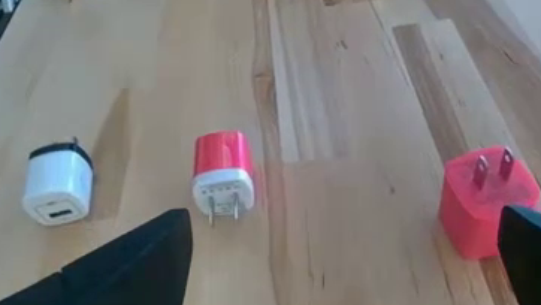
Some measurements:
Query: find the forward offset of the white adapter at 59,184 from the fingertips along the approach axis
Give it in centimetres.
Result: 13.2 cm ahead.
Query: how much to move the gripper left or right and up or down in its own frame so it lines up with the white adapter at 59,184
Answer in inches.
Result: It's 5.6 in left and 2.1 in down in the gripper's frame.
